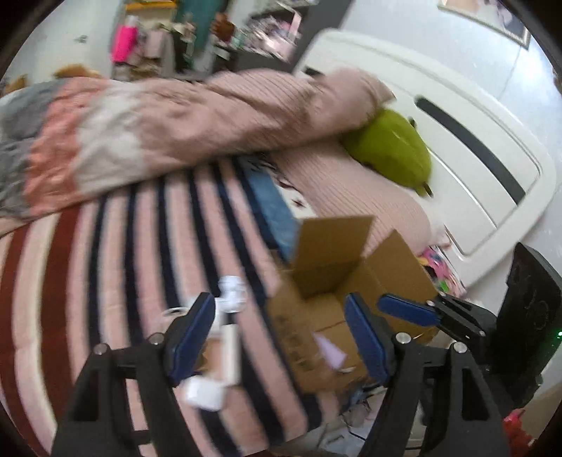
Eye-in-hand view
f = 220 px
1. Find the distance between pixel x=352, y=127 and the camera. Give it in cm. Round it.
Maybe 54 cm.
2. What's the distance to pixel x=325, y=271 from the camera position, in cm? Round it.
It's about 31 cm away.
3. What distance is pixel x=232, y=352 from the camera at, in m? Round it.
Pixel x=232, y=352 sits about 0.24 m away.
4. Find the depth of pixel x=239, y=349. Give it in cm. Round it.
Roughly 27 cm from the viewpoint.
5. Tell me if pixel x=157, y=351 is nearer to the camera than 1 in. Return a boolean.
False
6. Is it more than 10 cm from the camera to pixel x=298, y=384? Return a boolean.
True
